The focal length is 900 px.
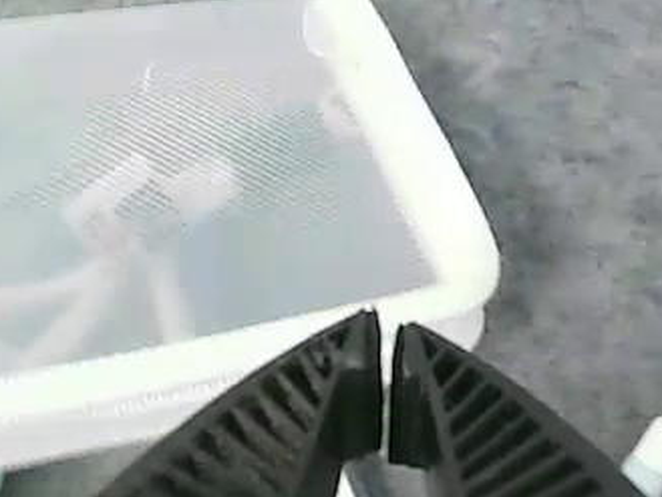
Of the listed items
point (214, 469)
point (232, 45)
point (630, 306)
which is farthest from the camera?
point (232, 45)

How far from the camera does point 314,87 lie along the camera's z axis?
0.947ft

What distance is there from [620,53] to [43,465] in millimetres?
213

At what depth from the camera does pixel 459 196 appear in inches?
9.45

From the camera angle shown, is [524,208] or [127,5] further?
[127,5]

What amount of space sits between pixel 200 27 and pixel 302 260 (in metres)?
0.098

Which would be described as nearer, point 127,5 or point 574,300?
point 574,300

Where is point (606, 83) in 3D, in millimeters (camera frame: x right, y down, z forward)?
(86, -52, 274)

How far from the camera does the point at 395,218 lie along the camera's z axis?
259 millimetres

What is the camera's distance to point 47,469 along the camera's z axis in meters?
0.281

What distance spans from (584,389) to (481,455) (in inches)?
6.26

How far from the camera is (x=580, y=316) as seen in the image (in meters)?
0.255

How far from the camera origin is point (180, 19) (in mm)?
312

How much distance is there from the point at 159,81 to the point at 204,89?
1.5 cm

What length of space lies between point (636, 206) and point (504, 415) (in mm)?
170

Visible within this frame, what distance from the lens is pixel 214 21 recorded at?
12.17 inches

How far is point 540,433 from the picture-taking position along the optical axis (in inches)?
4.03

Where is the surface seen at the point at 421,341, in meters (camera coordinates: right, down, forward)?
(0.012, 0.013, 0.123)

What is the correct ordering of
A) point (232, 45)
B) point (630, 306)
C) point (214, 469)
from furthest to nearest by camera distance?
1. point (232, 45)
2. point (630, 306)
3. point (214, 469)

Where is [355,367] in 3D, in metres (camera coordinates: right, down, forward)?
(0.003, 0.015, 0.119)

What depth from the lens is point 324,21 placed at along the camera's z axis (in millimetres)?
289

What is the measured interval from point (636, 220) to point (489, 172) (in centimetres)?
4.7

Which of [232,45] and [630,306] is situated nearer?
[630,306]
